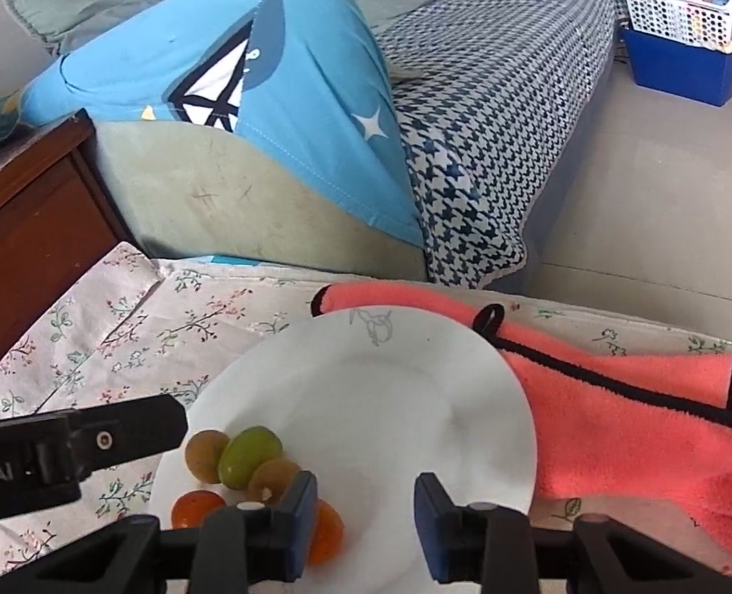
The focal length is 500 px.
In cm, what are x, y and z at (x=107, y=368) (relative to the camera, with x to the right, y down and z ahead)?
(-21.8, 5.5, 38.8)

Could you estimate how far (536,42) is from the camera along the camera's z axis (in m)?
0.744

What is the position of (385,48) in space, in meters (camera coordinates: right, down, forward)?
(0.034, -0.435, 0.813)

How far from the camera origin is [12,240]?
394mm

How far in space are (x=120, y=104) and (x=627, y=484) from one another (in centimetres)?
45.9

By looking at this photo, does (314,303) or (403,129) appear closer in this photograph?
(314,303)

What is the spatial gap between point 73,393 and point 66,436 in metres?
0.314

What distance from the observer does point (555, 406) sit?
212mm

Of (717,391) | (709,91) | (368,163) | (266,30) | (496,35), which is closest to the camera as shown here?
(717,391)

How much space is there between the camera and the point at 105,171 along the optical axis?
1.562 ft

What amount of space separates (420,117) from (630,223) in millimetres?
657

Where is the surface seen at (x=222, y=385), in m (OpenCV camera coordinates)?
(-0.089, 0.054, 0.304)

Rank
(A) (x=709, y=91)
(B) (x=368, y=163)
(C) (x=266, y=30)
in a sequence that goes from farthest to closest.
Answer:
(A) (x=709, y=91) → (B) (x=368, y=163) → (C) (x=266, y=30)

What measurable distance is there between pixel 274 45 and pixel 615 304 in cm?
66.1

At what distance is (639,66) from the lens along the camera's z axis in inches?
53.73

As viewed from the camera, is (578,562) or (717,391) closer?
(578,562)

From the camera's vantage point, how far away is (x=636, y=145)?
1134 millimetres

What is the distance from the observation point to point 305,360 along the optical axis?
301 mm

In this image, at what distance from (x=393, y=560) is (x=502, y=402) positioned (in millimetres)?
87

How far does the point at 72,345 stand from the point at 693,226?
1027 millimetres

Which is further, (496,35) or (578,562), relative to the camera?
(496,35)

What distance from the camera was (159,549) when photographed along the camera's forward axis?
0.079m

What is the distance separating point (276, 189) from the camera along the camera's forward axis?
38.1cm
